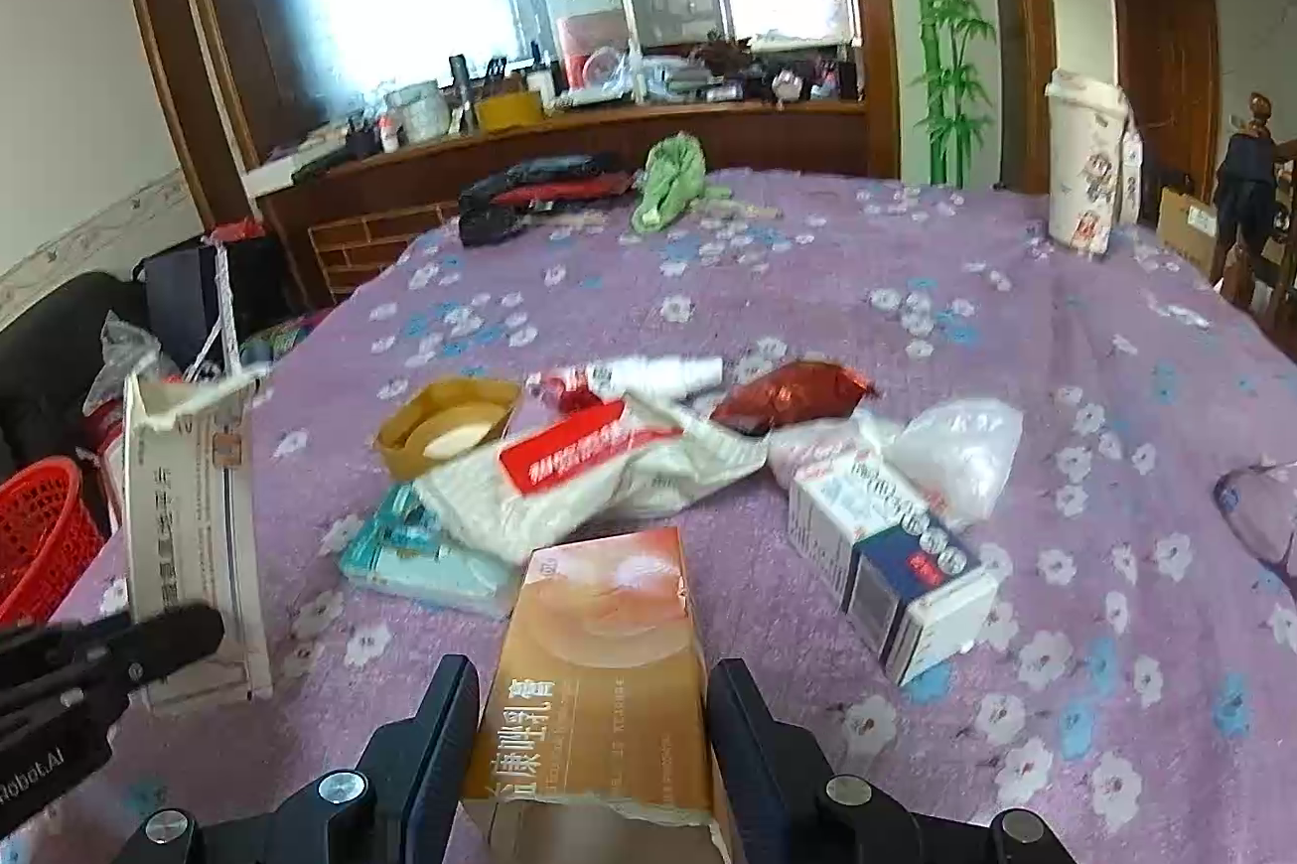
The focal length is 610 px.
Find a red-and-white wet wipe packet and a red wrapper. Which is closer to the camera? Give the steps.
Red-and-white wet wipe packet: pixel (630, 457), depth ≈ 21.2 cm
Red wrapper: pixel (800, 389), depth ≈ 25.6 cm
Depths: 21.2 < 25.6
Closer to the camera: red-and-white wet wipe packet
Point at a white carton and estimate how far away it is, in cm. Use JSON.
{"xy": [900, 573], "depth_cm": 16.6}
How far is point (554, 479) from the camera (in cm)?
21.6
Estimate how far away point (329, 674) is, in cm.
21.7
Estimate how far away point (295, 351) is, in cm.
46.5
